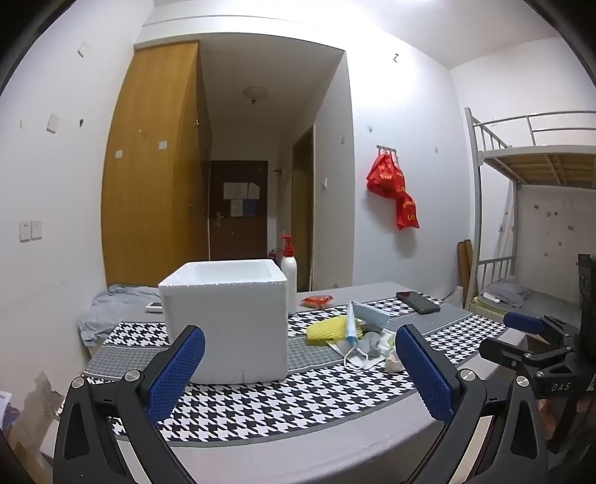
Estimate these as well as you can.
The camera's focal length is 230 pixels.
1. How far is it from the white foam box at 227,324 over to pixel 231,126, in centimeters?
It's about 394.8 centimeters.
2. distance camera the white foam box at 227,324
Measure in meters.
The depth is 0.288 meters.
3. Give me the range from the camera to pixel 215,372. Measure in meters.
Estimated at 0.293 meters.
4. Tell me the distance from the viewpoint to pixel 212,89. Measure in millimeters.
Its depth is about 2010 millimeters.
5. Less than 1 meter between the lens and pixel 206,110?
no
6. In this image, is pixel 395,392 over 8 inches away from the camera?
yes
